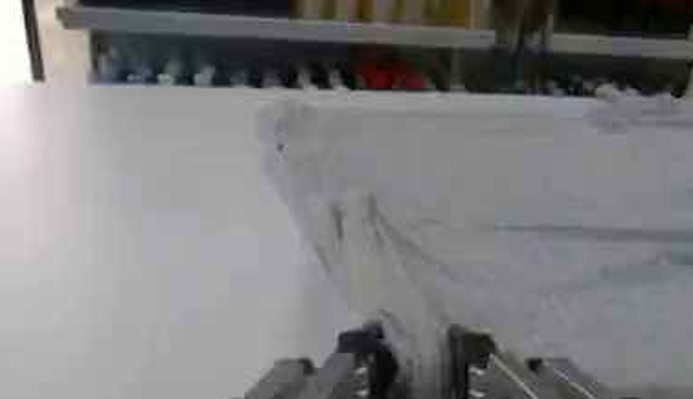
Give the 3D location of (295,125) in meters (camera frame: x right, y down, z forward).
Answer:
(-0.036, -0.053, 0.437)

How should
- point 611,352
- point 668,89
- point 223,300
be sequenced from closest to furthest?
point 611,352
point 223,300
point 668,89

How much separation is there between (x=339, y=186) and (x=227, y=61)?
1.17 meters

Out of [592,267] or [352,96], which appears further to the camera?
[352,96]

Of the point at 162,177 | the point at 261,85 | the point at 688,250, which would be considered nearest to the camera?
the point at 688,250

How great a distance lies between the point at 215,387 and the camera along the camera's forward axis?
0.671 ft

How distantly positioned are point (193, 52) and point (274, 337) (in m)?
1.31

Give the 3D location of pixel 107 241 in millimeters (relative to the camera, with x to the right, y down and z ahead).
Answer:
(-110, 20, 286)

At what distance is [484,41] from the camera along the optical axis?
1318 mm

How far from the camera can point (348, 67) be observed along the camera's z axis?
1.46 metres

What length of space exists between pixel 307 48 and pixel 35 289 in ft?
4.25

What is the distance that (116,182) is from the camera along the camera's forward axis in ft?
1.13

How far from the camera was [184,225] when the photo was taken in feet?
1.00

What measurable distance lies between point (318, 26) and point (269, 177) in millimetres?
947

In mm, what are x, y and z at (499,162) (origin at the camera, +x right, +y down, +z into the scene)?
(101, -24, 396)

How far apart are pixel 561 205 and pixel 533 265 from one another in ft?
0.27

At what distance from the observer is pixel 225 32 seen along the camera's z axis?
122.8cm

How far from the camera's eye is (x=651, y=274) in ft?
0.90

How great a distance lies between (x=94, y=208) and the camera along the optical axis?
0.32 meters

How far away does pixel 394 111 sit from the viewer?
1.640ft

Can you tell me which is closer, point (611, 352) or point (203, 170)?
point (611, 352)

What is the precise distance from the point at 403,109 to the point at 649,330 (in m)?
0.32

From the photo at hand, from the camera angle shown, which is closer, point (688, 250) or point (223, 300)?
point (223, 300)
